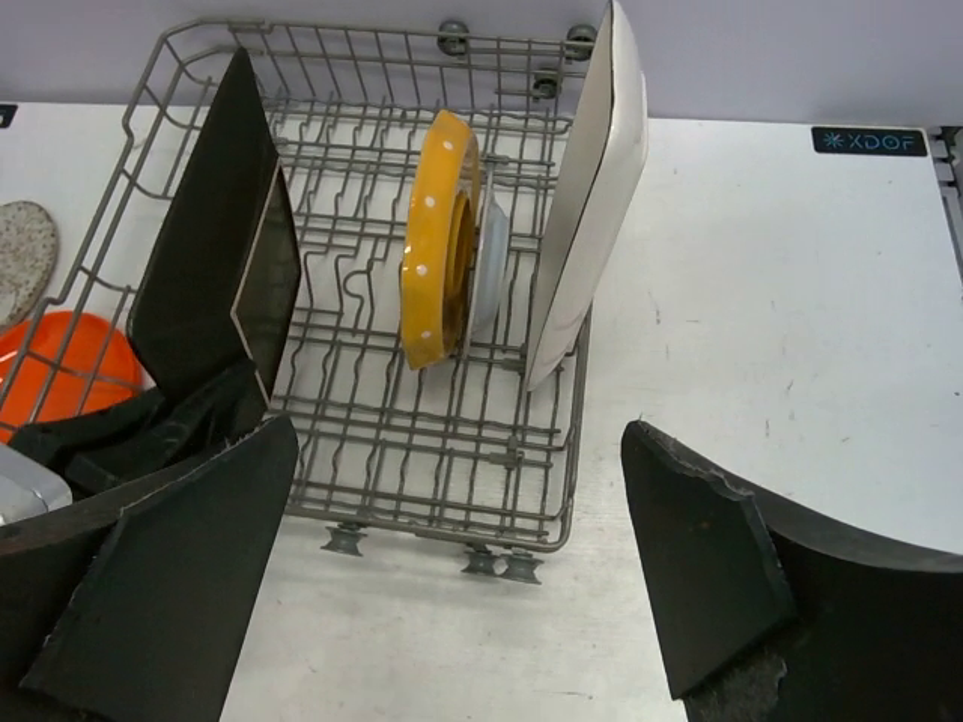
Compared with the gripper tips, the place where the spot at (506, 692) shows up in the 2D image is lower.
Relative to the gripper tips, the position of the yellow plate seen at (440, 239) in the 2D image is higher.
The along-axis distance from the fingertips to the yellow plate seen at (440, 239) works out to 21.5 cm.
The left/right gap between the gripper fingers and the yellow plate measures 2.1 cm to the left.
